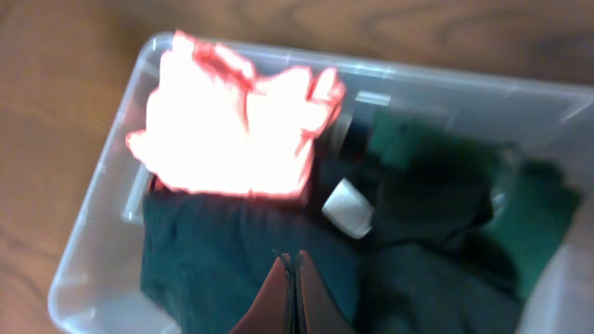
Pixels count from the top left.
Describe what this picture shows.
A blurry view from above of a clear plastic bin on a brown wooden surface, holding pink, dark and green pieces of fabric, with dark gripper tips at the bottom edge.
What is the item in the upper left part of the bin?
A pale pink piece of fabric
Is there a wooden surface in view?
Yes, there is.
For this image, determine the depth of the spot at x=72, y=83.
50.1 centimetres
